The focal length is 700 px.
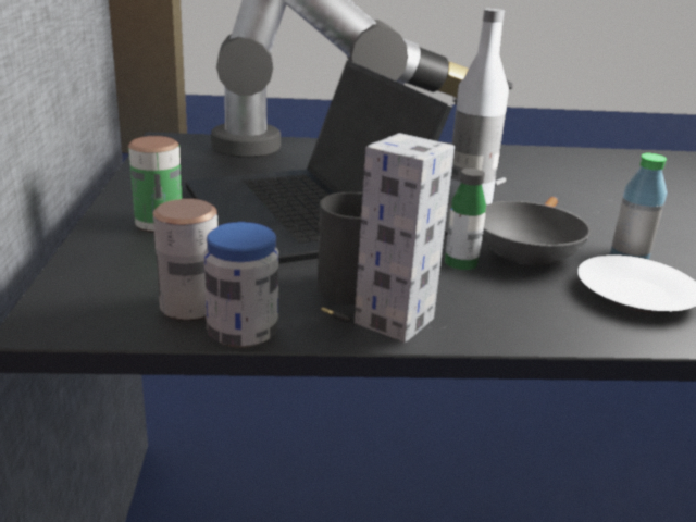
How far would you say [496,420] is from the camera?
1.971 metres

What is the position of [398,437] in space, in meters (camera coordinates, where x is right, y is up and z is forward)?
(0.135, -0.472, 1.882)

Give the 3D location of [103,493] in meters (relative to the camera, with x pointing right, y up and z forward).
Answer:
(-0.482, -0.459, 1.392)

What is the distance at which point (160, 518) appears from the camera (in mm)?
1589

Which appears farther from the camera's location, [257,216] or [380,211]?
[257,216]

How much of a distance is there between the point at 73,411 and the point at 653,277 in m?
0.931

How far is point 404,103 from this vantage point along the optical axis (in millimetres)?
1012

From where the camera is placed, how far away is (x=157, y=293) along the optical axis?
833mm

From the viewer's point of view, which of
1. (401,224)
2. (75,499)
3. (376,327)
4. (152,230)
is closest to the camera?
(401,224)

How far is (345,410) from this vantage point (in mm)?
1975

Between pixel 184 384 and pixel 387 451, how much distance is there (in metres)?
0.632

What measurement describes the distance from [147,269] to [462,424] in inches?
50.41

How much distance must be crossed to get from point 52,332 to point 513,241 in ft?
1.831

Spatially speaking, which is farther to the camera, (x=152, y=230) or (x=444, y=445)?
(x=444, y=445)

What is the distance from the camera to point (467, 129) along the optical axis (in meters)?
1.097

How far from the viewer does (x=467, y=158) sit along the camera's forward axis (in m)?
1.113

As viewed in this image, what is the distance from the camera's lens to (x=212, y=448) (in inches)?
71.08
